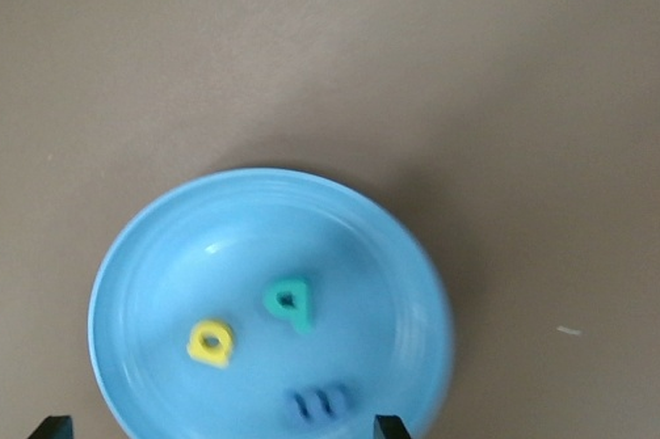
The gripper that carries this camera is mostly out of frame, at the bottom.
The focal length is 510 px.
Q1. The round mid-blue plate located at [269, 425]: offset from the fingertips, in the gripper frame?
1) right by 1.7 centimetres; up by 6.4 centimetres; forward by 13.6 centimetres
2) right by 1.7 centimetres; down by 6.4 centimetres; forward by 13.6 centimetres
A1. 2

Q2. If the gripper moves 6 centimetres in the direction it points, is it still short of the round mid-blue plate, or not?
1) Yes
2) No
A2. 1

